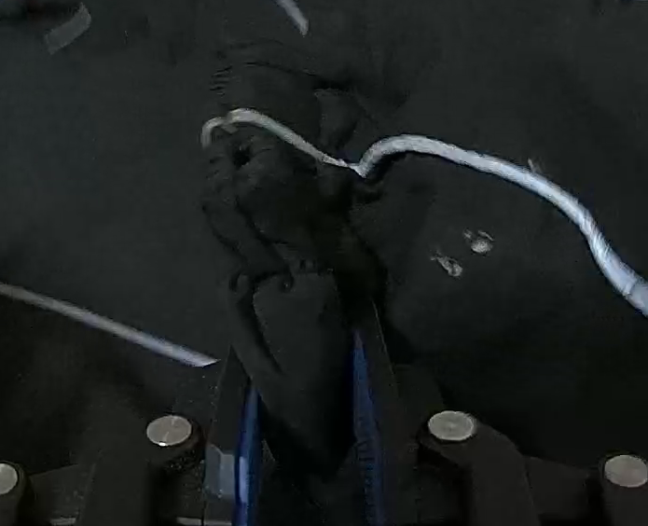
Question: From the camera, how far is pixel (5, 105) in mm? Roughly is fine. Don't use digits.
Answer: Two hundred seventy-one millimetres

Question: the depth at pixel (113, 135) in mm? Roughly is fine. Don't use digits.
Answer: Two hundred forty-one millimetres

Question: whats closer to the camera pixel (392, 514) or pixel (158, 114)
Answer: Pixel (392, 514)

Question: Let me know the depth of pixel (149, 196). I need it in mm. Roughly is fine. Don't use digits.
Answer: Two hundred nineteen millimetres

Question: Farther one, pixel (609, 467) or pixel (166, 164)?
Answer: Pixel (166, 164)

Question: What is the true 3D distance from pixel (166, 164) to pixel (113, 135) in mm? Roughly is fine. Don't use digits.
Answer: Thirty-eight millimetres

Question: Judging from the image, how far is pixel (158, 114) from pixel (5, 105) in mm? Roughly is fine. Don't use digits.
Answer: One hundred eight millimetres

